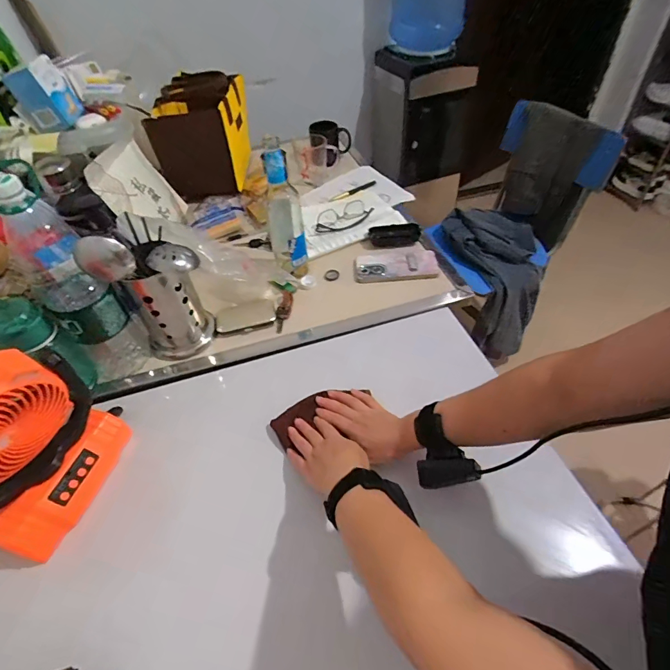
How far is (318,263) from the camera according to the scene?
33.12 inches

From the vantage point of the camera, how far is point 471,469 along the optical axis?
47.2 centimetres

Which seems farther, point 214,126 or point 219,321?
point 214,126

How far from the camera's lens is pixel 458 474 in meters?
0.476

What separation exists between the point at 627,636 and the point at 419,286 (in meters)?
0.578

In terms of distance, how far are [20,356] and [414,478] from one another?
1.585 feet

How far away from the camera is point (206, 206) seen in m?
1.008

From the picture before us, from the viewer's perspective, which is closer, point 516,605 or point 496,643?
point 496,643

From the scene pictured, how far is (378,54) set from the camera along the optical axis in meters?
1.509

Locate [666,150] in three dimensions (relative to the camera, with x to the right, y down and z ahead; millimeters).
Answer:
(1681, -937, 2040)

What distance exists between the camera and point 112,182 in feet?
2.604

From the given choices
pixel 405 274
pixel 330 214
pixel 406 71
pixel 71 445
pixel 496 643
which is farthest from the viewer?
pixel 406 71

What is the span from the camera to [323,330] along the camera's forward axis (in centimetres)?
72.5

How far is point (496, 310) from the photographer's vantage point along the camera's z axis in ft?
4.436

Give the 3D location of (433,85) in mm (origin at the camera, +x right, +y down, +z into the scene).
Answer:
(362, -915, 1473)

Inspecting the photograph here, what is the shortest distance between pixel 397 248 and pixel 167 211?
0.526 meters

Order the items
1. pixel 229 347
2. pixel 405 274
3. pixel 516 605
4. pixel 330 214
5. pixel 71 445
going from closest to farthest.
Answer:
1. pixel 516 605
2. pixel 71 445
3. pixel 229 347
4. pixel 405 274
5. pixel 330 214

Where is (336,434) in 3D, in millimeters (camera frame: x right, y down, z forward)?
(2, 135, 544)

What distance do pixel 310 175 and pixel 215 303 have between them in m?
0.488

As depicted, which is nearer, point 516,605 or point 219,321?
point 516,605

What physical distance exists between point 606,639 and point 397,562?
0.283 metres

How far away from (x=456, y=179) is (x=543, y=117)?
56.2 cm

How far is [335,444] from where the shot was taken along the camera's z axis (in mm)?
522
